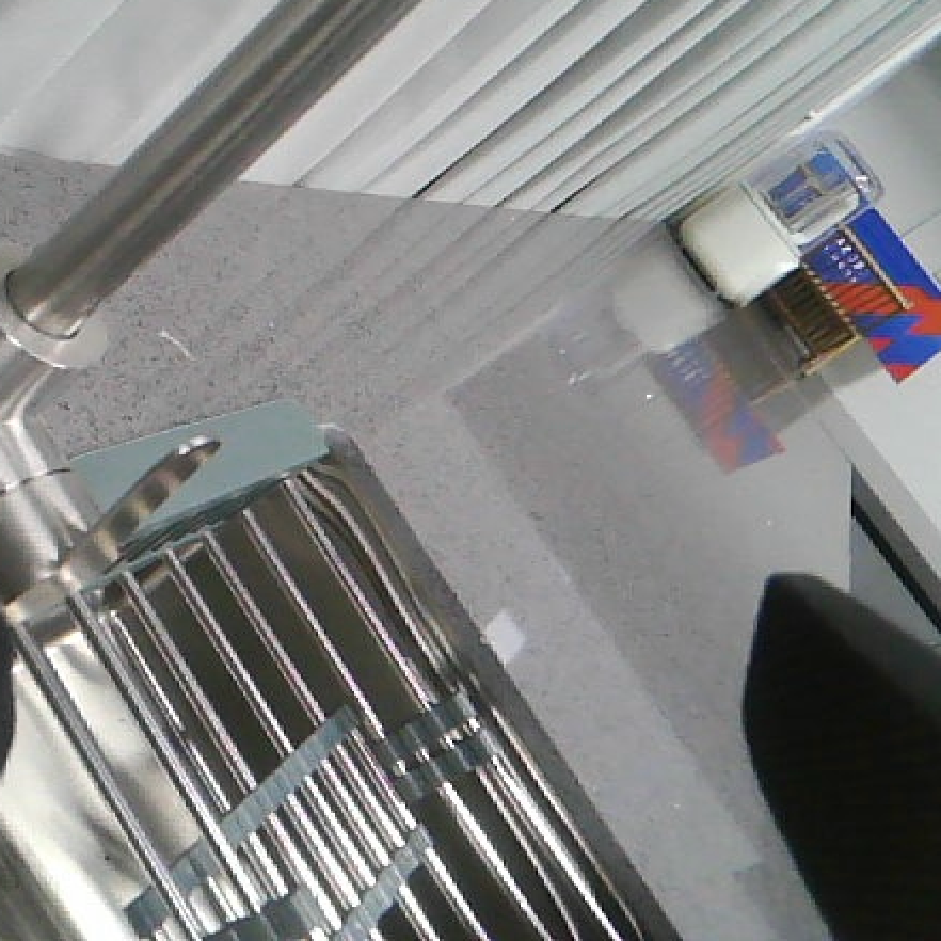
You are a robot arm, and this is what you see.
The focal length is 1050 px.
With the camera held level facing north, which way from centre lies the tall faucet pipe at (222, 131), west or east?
west
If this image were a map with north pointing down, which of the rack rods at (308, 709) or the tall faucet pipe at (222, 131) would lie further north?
the rack rods
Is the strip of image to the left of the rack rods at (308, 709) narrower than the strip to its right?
yes
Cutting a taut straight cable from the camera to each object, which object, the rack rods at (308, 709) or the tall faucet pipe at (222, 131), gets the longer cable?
the rack rods
